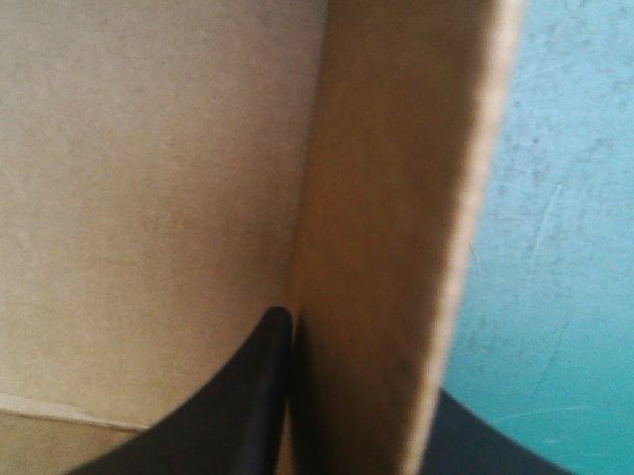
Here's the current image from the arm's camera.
Say which is nearer to the lens: the surface at (216, 413) or the surface at (98, 172).
Options: the surface at (216, 413) | the surface at (98, 172)
the surface at (216, 413)
For this image, determine the depth of the surface at (602, 153).
Options: 17 centimeters | 11 centimeters | 28 centimeters
17 centimeters
From where this photo was taken, how far away is the surface at (632, 303)?
Options: 67 centimeters | 35 centimeters | 18 centimeters
18 centimeters
I want to know how far the surface at (606, 47) is from the camera.
Options: 17 centimeters | 32 centimeters
17 centimeters
How far does the surface at (216, 413) sit from the surface at (39, 241)?
Options: 23 centimeters | 13 centimeters | 39 centimeters
13 centimeters
How far off is the surface at (602, 153) from the surface at (632, 303)?
Options: 1 centimeter | 3 centimeters | 6 centimeters
6 centimeters
Are the camera and the surface at (39, 241) separated by more than 10 centimeters?
Options: Yes | No
Yes
